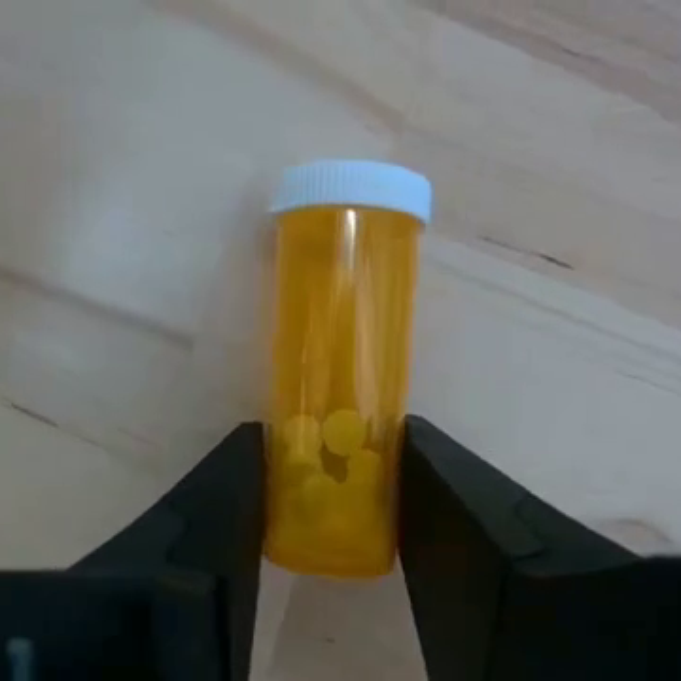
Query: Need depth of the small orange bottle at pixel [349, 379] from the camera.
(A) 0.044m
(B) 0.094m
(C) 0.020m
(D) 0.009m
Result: (B) 0.094m
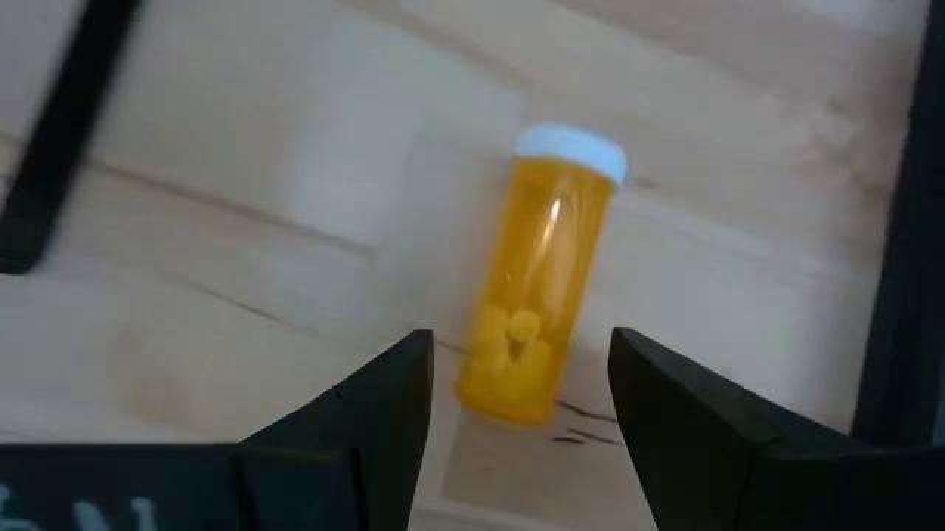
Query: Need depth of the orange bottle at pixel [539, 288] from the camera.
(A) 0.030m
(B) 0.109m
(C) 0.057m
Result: (B) 0.109m
